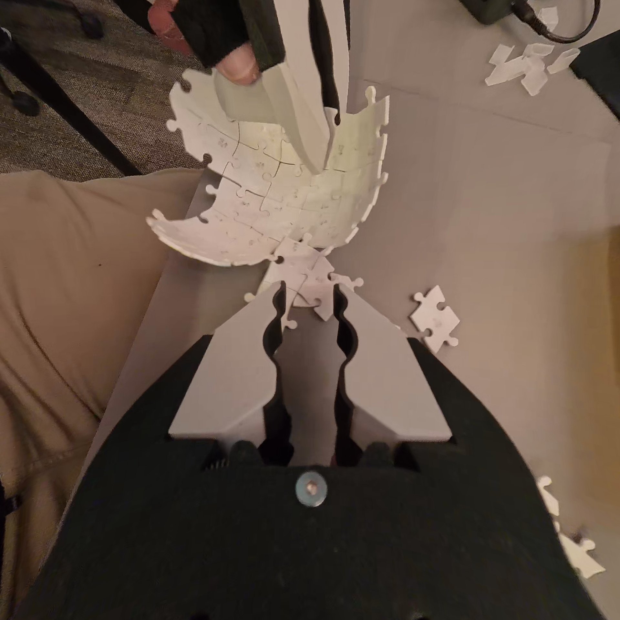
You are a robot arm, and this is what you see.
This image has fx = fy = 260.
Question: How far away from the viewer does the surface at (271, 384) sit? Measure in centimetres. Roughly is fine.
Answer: 8 centimetres

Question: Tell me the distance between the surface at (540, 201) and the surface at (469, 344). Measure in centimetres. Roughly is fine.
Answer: 11 centimetres

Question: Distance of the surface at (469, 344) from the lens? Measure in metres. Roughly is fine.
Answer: 0.16 metres

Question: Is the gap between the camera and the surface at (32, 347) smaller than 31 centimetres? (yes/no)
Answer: yes

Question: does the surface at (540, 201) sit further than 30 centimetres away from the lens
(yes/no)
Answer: no

